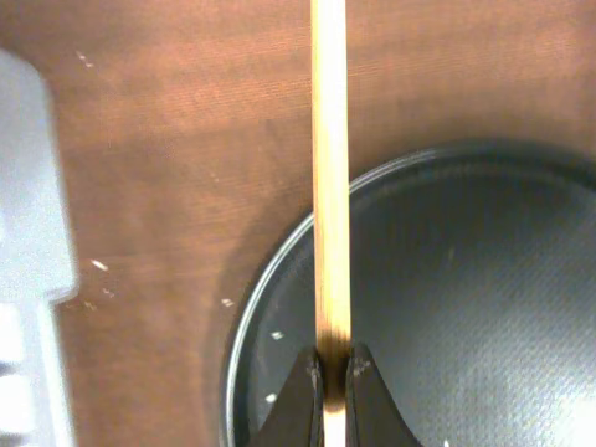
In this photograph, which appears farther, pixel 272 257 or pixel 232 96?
pixel 232 96

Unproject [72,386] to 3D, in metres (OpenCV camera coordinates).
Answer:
(-0.158, 0.116, 0.300)

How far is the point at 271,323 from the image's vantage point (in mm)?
286

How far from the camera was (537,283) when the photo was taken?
27.2 centimetres

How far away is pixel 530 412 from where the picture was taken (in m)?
0.270

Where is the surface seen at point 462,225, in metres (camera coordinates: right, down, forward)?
(0.117, 0.001, 0.277)

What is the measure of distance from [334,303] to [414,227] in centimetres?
20.5

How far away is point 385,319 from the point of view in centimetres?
28.1

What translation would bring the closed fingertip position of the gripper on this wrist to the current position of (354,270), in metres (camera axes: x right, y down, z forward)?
(0.032, -0.001, 0.188)

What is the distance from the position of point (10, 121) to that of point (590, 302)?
0.410 metres

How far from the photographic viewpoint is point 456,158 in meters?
0.267

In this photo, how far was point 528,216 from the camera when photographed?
0.896 feet

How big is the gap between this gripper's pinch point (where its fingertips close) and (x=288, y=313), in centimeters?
19.3

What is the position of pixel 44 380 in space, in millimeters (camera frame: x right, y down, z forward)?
(-152, 95, 257)

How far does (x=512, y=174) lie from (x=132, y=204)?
272 millimetres

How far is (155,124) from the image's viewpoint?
0.989 feet

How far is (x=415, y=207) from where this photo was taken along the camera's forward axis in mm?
280

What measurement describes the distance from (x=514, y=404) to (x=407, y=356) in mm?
84

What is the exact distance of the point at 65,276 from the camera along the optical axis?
0.291 metres

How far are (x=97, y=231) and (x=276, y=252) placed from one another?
0.133 m

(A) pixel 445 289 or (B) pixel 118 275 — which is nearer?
(A) pixel 445 289

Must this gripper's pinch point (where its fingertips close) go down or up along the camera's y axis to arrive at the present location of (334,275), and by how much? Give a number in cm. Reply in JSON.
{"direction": "up", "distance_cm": 2.3}

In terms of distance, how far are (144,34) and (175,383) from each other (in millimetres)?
253

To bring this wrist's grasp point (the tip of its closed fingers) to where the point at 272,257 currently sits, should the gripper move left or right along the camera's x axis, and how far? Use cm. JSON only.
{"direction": "left", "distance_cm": 2.5}

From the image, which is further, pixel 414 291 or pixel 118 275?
pixel 118 275
